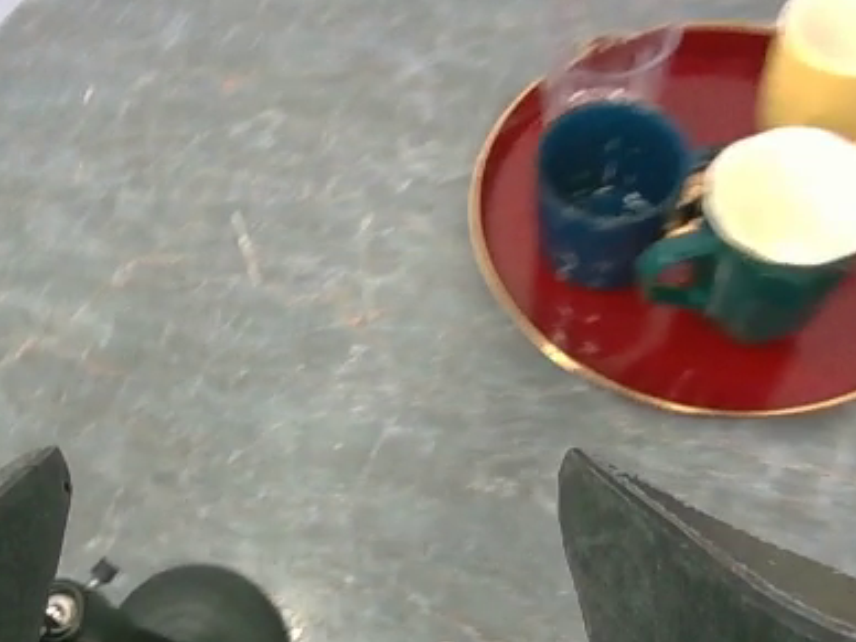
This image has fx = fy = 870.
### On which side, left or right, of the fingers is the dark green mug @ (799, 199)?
right

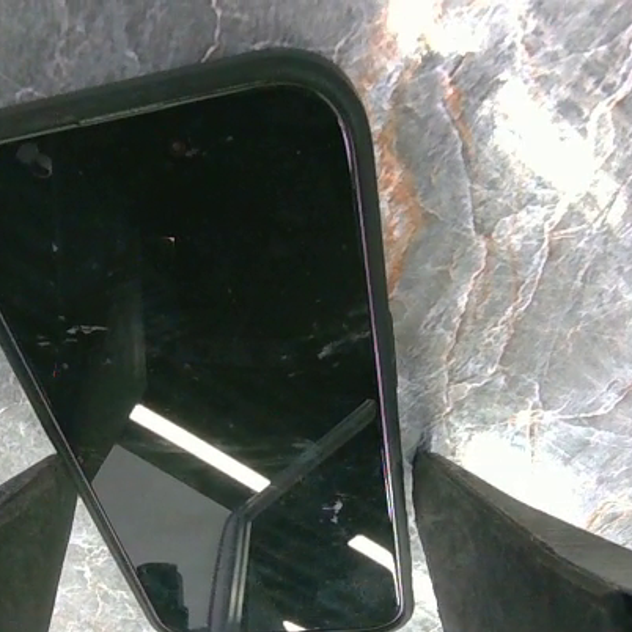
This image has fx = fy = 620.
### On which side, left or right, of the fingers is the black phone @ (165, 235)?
left

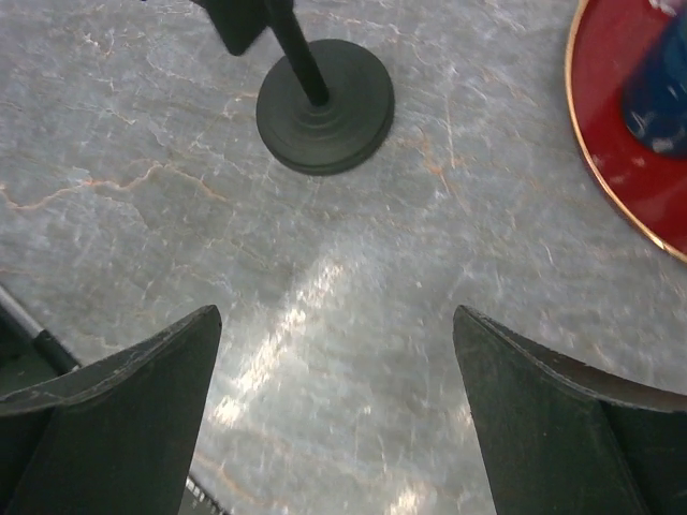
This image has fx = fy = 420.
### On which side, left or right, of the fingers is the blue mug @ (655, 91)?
right

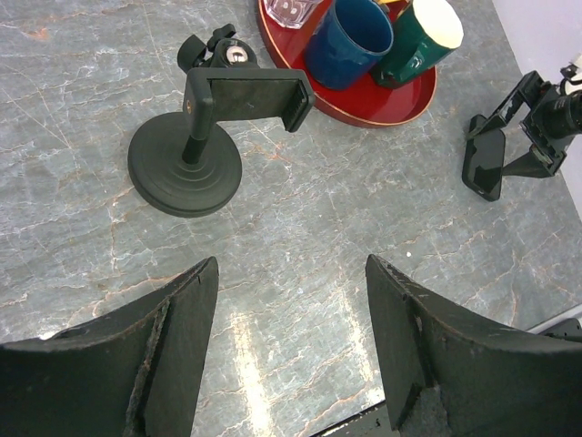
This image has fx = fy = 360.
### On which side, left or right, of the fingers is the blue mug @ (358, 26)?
right

